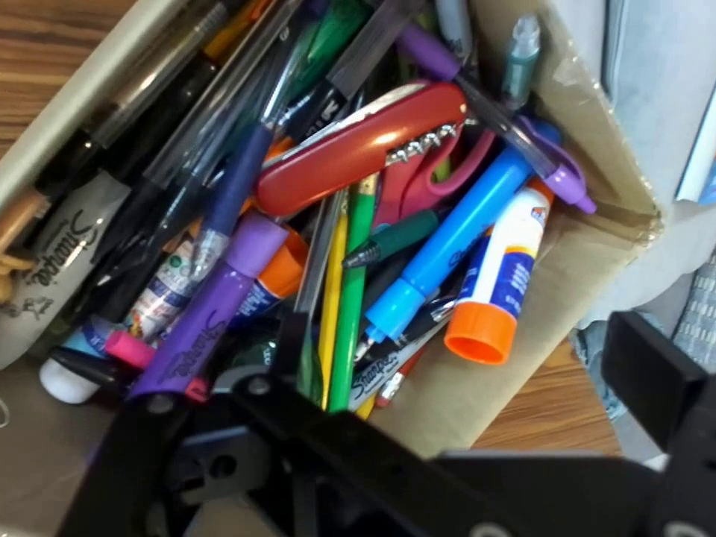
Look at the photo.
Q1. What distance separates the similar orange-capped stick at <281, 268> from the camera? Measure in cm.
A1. It's 21.1 centimetres away.

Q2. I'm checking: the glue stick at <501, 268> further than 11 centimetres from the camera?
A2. yes

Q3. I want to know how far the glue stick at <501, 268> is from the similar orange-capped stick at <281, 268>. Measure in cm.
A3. Approximately 9.1 centimetres.

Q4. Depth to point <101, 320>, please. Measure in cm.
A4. 19.9 centimetres, roughly.

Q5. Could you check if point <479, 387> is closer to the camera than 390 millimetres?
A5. yes

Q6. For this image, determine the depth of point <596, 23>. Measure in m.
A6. I'd say 0.746 metres.

